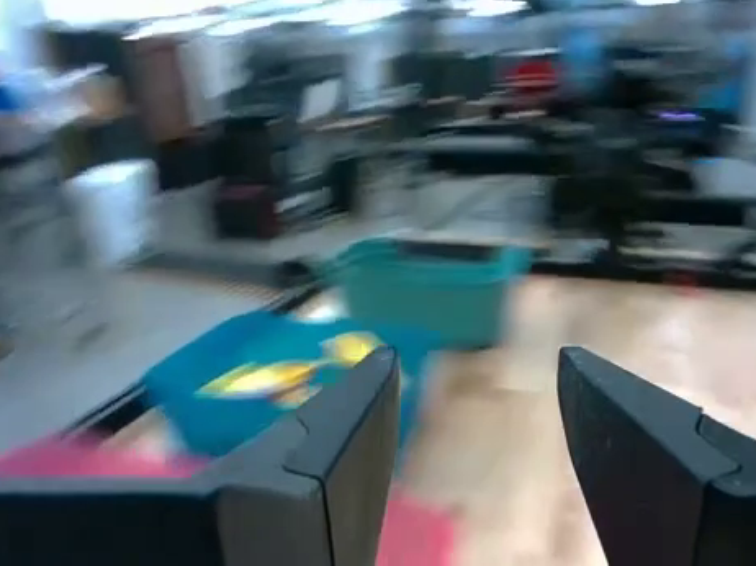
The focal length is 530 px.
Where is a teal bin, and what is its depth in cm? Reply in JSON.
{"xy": [429, 287], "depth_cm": 51.4}
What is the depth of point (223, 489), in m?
0.037
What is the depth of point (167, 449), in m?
0.393
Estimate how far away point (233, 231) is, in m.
3.870
